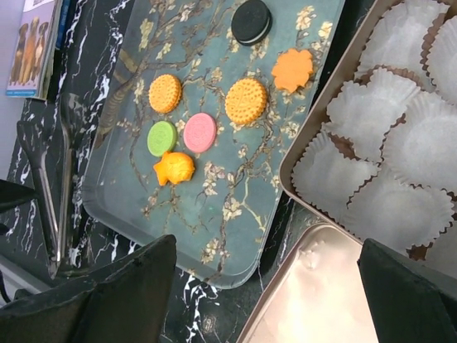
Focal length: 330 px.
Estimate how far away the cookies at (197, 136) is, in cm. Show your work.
True size ≈ 4.6 cm
Opposite edges: (190, 150), (209, 115)
Size in the image = sqrt((209 - 190)^2 + (150 - 115)^2) = 40 px
Distance from the camera = focal length * true size / size in the image = 330 * 4.6 / 40 = 37.9 cm
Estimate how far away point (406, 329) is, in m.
0.10
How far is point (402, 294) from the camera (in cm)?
10.1
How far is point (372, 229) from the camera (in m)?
0.26
